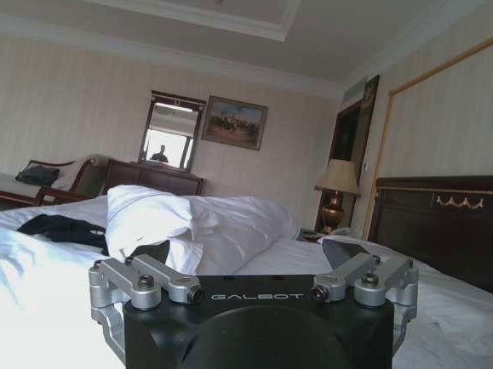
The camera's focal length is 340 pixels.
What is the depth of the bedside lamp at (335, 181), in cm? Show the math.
Physical size ≈ 55.3 cm
Opposite edges: (332, 159), (342, 217)
Size in the image = √((342 - 332)² + (217 - 159)²) = 59 px
Depth = focal length · physical size / size in the image = 340 · 55.3 / 59 = 318.7 cm
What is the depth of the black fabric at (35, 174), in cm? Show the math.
Physical size ≈ 43.8 cm
Opposite edges: (19, 172), (57, 178)
Size in the image = √((57 - 19)² + (178 - 172)²) = 38 px
Depth = focal length · physical size / size in the image = 340 · 43.8 / 38 = 391.9 cm
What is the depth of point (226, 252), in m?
1.194
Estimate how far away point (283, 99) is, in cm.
453.4
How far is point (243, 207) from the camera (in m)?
1.867
